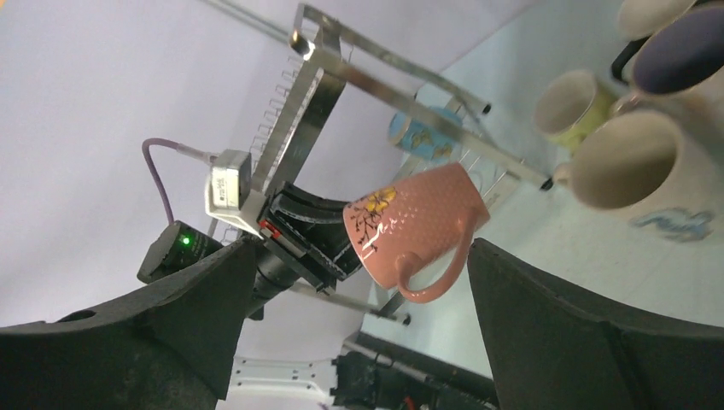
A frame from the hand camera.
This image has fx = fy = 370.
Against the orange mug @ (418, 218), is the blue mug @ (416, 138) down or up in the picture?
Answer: up
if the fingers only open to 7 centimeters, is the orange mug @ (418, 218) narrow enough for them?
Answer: No.
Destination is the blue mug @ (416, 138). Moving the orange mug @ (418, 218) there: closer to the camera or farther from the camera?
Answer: farther
